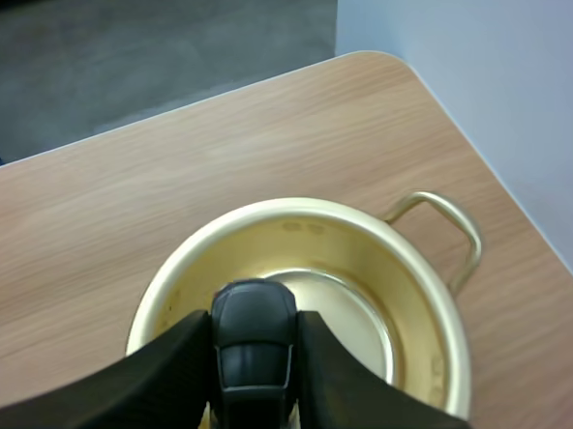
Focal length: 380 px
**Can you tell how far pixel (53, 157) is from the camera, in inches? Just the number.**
13.0

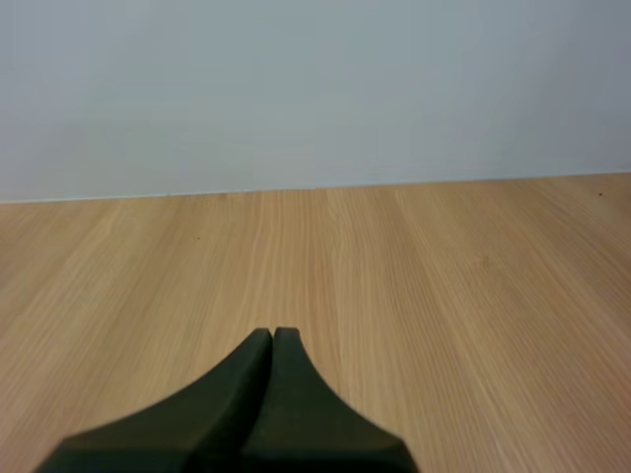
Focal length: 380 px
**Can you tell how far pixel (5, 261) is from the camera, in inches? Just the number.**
15.1

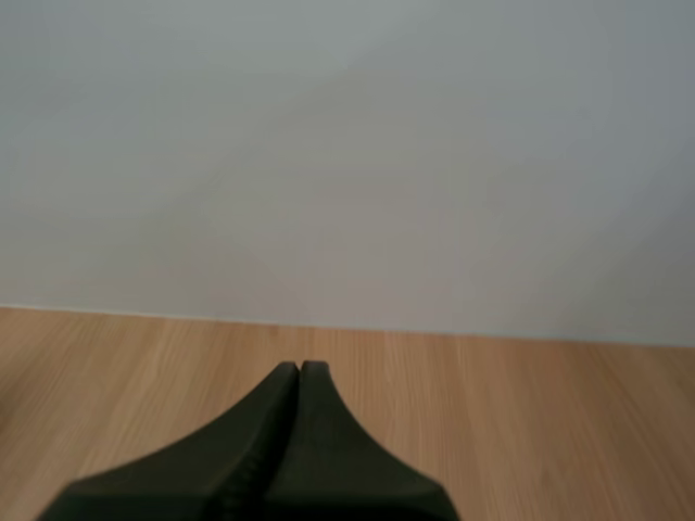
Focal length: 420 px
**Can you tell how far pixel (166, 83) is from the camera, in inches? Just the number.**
13.0

